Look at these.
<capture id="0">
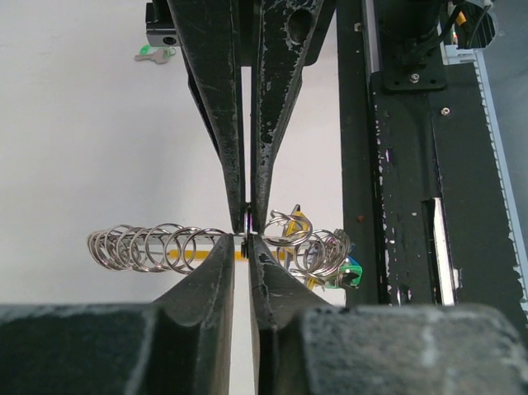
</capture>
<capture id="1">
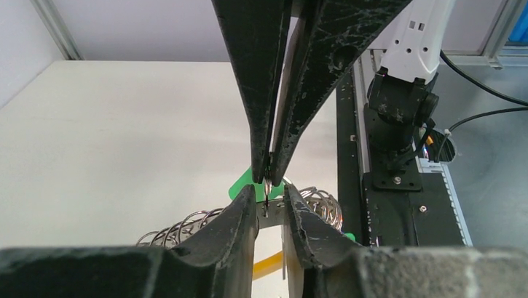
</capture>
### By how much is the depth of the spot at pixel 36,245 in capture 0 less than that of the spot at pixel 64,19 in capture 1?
14.8 inches

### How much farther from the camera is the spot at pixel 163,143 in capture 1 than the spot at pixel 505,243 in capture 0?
8.4 inches

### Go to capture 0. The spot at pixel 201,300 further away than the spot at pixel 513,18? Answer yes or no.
no

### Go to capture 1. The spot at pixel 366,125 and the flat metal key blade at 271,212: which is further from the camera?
the spot at pixel 366,125

